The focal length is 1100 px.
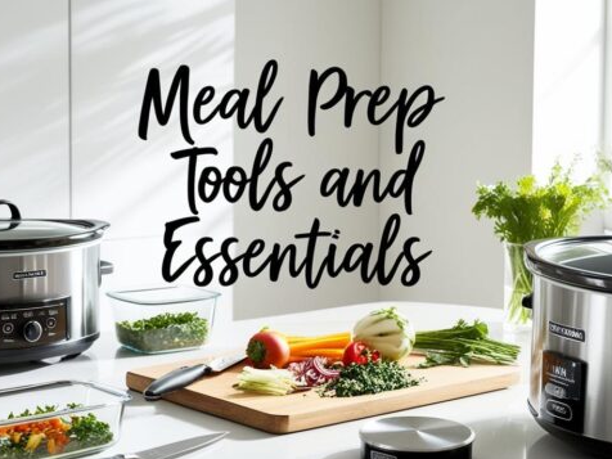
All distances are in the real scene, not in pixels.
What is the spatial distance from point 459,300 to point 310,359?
3133 mm

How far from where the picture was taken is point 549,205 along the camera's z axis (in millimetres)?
2285

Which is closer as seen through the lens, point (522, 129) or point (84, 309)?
point (84, 309)

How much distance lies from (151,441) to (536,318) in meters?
0.58

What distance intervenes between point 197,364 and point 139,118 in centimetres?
189

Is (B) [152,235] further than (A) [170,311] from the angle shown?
Yes

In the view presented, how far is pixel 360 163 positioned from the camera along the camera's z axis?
524 centimetres

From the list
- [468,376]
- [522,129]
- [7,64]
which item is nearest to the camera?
[468,376]

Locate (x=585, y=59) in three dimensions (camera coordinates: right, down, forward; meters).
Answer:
(1.19, -0.72, 4.69)

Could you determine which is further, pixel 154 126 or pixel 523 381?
pixel 154 126

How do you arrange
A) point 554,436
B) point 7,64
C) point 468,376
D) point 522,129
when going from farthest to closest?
1. point 522,129
2. point 7,64
3. point 468,376
4. point 554,436

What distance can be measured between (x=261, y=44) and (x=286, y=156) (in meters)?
0.52

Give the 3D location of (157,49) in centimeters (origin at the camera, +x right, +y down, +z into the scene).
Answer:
(-50, -61, 370)

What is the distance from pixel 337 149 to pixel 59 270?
10.9 feet

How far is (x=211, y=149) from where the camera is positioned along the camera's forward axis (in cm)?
385

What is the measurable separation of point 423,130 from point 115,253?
6.37 ft

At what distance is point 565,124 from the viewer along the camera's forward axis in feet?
15.3

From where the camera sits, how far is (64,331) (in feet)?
6.35

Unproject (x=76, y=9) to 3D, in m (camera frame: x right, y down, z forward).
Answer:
(-0.73, -0.70, 3.49)

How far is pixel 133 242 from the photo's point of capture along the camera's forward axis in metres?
3.67

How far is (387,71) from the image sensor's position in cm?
521

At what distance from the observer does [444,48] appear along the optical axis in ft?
16.2

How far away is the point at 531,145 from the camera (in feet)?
15.0
